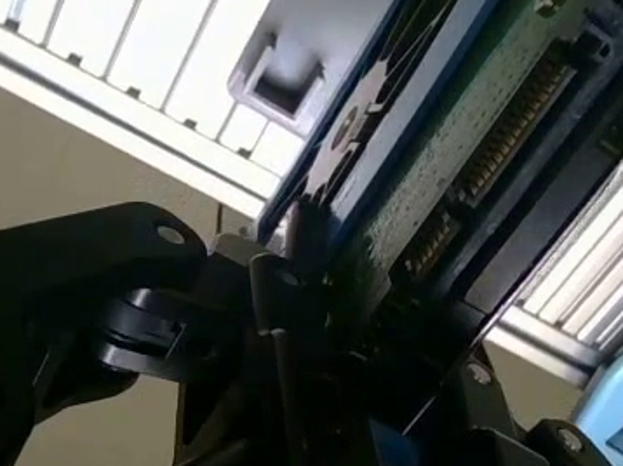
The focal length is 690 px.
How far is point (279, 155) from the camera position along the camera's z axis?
476 millimetres

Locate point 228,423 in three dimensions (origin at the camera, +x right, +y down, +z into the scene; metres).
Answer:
(-0.011, 0.026, 0.090)

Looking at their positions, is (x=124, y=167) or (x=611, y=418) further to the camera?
(x=124, y=167)

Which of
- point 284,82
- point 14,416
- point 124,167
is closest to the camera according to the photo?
point 14,416

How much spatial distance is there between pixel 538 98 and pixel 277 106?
1.083ft

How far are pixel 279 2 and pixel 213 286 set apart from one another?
1.151 feet

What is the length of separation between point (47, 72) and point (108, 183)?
0.908 m

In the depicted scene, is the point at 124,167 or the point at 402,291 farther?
the point at 124,167

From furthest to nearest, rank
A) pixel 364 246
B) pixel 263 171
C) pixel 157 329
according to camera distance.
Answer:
pixel 263 171
pixel 364 246
pixel 157 329

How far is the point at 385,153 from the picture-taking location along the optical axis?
5.33 inches

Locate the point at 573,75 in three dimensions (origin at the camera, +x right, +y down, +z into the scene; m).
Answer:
(0.038, -0.022, 0.100)

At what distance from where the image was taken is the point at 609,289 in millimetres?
523

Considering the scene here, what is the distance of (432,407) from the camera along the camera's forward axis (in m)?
0.114

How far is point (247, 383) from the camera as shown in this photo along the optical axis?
9.2cm

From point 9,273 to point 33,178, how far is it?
1.338 meters

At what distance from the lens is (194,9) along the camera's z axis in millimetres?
437

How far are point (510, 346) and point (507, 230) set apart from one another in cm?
46.6

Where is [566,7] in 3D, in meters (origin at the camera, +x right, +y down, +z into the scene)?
(0.037, -0.033, 0.103)

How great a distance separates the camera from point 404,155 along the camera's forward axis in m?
0.132

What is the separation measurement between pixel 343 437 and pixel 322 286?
0.047m

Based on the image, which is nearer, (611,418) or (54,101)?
(54,101)

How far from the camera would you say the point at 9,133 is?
1290 mm

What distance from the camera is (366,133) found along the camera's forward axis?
15.9cm
